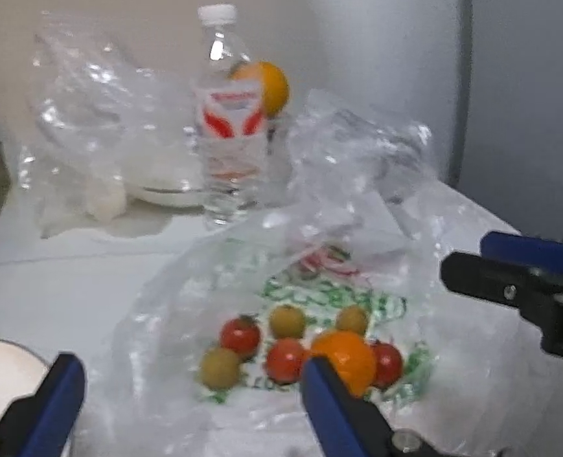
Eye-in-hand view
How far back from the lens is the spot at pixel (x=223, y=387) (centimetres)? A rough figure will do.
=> 23 centimetres
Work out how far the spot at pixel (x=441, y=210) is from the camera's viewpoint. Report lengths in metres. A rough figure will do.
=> 0.34 metres
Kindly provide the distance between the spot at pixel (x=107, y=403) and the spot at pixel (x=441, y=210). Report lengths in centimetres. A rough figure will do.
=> 30 centimetres
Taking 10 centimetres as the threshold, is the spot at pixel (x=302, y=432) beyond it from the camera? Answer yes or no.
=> yes
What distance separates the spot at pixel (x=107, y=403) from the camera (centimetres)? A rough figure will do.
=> 20 centimetres
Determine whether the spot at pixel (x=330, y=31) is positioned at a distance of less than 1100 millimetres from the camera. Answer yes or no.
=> yes
